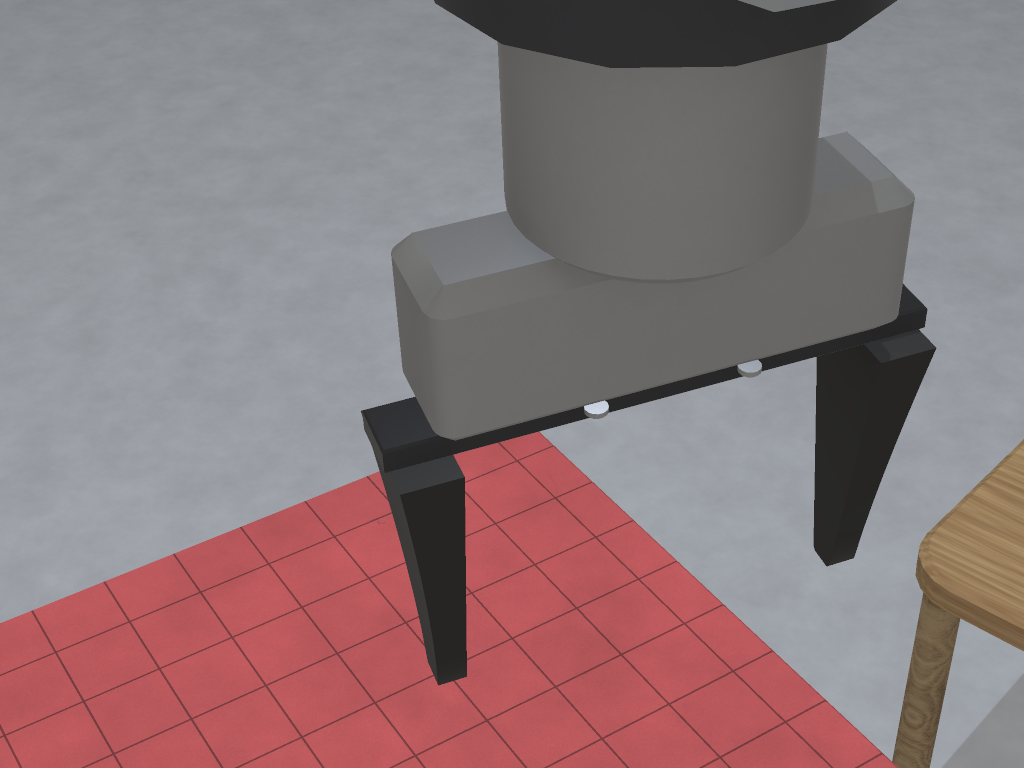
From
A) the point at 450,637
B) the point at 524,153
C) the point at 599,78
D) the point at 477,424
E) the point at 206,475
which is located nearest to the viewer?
the point at 599,78

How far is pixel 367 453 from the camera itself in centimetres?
195.6

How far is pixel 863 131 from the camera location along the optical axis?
259.8 centimetres

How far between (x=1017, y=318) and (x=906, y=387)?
1910 mm

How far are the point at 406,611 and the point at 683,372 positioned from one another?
0.392m

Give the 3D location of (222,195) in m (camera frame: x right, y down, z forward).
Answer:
(-0.439, -0.286, 2.464)

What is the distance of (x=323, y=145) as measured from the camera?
258.8cm

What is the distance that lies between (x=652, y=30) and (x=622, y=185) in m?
0.038

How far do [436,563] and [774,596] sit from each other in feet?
4.777

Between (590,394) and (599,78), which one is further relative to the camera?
(590,394)

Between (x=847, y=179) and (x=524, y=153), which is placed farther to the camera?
(x=847, y=179)

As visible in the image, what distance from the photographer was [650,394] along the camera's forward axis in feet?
1.091

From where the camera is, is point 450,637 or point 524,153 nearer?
point 524,153

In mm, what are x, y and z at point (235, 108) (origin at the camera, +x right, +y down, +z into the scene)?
(-459, -457, 2697)

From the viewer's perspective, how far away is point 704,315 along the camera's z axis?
0.315m

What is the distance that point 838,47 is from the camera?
112.25 inches

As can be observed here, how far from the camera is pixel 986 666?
65.38 inches

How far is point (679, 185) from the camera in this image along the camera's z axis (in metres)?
0.276

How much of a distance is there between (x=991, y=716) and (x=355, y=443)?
31.48 inches

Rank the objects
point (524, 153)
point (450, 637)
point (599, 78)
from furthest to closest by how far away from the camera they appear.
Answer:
point (450, 637), point (524, 153), point (599, 78)

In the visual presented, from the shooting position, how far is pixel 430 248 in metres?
0.304

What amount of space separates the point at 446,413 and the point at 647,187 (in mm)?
61

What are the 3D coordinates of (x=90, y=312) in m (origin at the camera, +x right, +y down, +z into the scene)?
(-0.573, -0.097, 2.212)
